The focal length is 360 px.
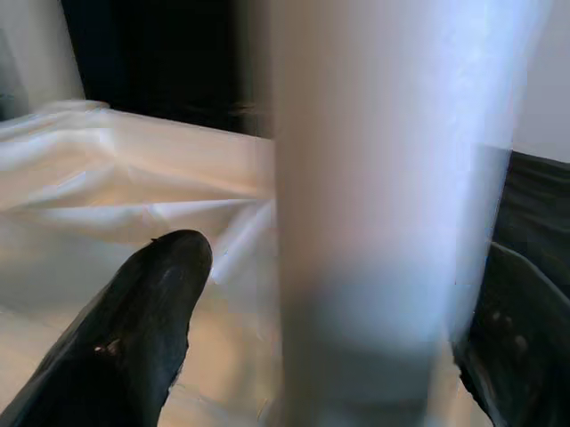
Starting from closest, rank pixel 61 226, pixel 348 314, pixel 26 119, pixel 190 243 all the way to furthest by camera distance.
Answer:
pixel 348 314 < pixel 190 243 < pixel 61 226 < pixel 26 119

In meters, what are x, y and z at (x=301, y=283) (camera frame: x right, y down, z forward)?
(0.003, 0.013, 0.064)

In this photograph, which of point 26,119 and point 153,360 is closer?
point 153,360

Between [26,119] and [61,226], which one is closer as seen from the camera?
[61,226]

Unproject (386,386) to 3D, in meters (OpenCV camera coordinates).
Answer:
(0.018, 0.032, 0.065)

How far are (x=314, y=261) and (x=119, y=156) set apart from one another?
37.5cm

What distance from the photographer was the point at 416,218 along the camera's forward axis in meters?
0.05

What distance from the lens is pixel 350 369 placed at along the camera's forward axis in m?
0.07

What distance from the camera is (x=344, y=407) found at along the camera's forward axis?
0.07m

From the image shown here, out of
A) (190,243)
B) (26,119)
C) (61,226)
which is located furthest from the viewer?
(26,119)

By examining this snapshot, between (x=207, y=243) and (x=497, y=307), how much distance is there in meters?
0.07

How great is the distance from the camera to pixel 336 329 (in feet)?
0.20

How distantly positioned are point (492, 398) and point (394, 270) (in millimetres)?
33

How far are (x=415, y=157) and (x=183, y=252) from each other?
0.175ft

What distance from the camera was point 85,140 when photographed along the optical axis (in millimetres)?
389

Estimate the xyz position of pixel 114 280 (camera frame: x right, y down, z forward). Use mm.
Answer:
(-34, 14, 70)

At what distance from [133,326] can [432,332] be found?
0.169 feet

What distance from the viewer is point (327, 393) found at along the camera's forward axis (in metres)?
0.07

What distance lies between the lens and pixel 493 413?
0.07m

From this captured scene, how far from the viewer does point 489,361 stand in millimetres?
67

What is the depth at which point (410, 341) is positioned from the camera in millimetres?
61

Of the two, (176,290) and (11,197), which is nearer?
(176,290)
